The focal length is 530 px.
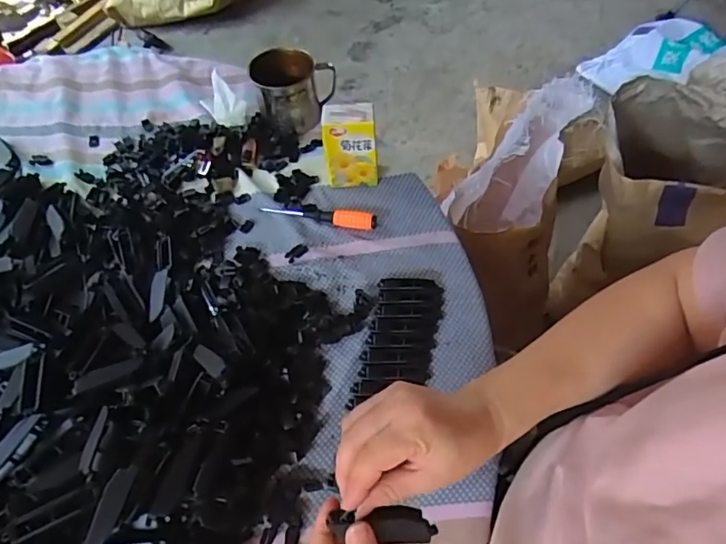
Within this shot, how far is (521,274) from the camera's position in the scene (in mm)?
1033

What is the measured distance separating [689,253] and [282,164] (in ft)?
1.748

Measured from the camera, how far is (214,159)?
0.758 meters

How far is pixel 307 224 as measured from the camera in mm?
696

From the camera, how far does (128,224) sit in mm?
710

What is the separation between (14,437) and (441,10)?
8.433 feet

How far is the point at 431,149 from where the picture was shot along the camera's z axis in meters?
1.969

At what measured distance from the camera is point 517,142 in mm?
1026

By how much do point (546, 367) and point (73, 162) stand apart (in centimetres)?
73.0

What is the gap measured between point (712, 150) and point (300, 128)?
37.94 inches

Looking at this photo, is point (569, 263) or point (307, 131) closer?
point (307, 131)

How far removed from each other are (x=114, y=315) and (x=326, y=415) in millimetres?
266

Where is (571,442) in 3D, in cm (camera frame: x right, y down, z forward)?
(15.0, 12.3, 37.7)

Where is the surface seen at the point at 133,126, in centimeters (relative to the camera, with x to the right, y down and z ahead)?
(-35.7, -22.7, 82.7)

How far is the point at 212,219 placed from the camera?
69.9cm

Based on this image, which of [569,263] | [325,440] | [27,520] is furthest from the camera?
[569,263]

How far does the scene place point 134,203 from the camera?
0.726m

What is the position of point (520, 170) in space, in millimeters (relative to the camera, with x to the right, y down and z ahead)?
(345, -223, 1156)

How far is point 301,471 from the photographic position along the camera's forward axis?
1.726 feet

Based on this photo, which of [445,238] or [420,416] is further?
[445,238]

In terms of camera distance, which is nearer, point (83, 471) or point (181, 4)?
point (83, 471)

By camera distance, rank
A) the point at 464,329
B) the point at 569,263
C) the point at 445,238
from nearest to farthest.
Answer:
the point at 464,329, the point at 445,238, the point at 569,263

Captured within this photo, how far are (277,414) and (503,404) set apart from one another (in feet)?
0.864
